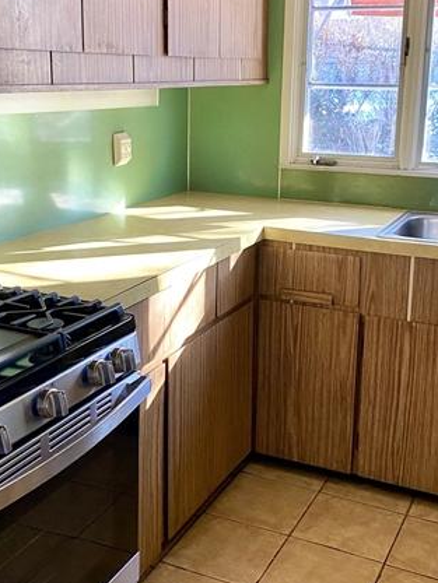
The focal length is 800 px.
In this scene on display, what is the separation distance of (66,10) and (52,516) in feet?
3.86

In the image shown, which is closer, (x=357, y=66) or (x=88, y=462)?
(x=88, y=462)

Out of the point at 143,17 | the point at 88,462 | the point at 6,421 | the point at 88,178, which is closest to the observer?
the point at 6,421

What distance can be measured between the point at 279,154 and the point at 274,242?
0.67m

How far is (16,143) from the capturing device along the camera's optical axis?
235 cm

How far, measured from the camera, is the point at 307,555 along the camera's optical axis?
97.0 inches

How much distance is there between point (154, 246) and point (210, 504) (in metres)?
0.91

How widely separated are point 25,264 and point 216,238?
0.64m

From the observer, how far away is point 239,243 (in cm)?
255

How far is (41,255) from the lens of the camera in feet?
7.38

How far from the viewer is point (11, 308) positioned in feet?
5.76

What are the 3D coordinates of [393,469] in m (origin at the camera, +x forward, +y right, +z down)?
(2.74, 0.59, 0.59)

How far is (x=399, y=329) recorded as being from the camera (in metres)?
2.61

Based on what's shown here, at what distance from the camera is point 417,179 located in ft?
9.93

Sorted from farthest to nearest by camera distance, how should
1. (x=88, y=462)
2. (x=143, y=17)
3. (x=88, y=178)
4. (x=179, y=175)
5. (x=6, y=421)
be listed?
(x=179, y=175) → (x=88, y=178) → (x=143, y=17) → (x=88, y=462) → (x=6, y=421)

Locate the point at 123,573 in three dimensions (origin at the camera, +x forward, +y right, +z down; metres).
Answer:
(1.90, -0.22, 0.65)

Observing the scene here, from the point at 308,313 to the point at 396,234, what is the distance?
1.36 ft

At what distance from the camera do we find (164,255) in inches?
90.5

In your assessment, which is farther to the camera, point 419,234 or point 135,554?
point 419,234

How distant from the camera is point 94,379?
5.34 feet

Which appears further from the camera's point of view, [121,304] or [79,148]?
[79,148]

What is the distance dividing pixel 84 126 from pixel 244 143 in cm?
84

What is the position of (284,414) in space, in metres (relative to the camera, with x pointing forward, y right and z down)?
(2.87, 0.23, 0.43)
